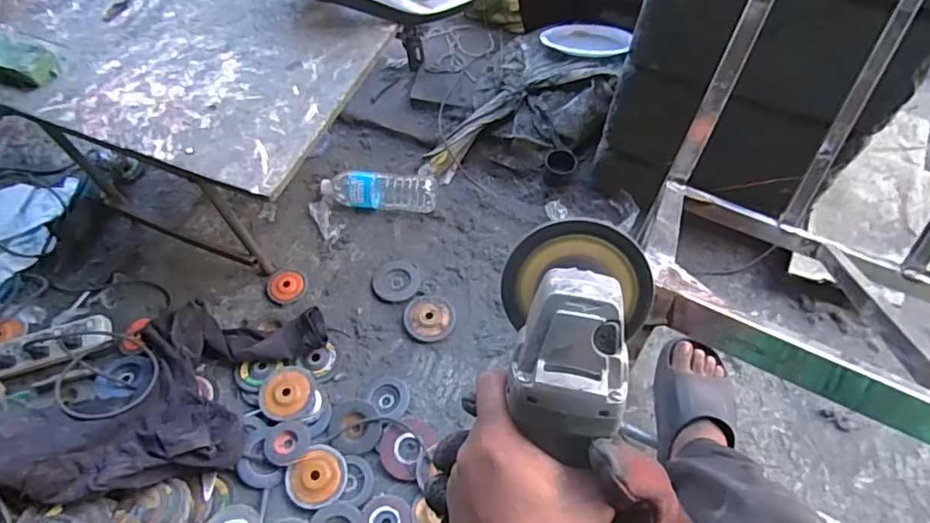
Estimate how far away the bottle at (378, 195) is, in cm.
120.5
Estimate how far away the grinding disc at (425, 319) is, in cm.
106.6
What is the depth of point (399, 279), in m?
1.120
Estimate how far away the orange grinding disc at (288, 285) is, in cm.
110.5
